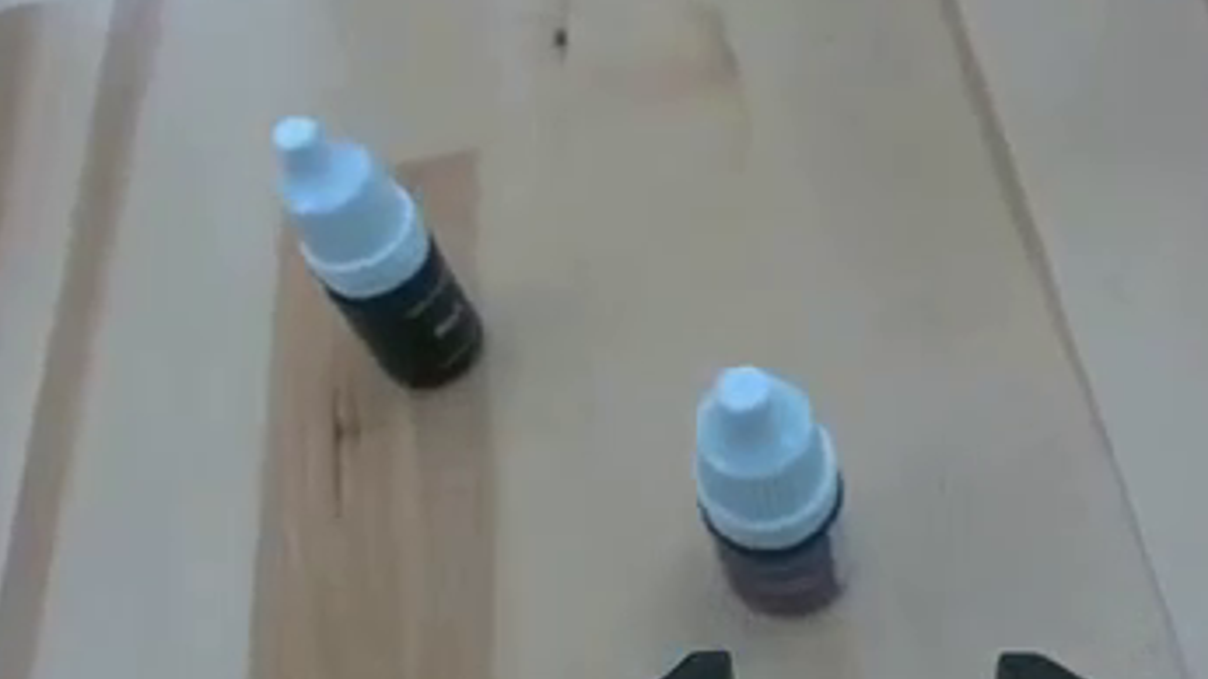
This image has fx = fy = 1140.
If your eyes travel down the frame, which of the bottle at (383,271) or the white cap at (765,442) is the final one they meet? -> The white cap
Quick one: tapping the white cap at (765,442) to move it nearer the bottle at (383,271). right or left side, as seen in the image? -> Right
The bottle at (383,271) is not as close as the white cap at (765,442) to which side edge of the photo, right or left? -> Right
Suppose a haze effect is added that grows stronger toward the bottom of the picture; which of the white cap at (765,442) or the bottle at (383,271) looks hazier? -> The white cap
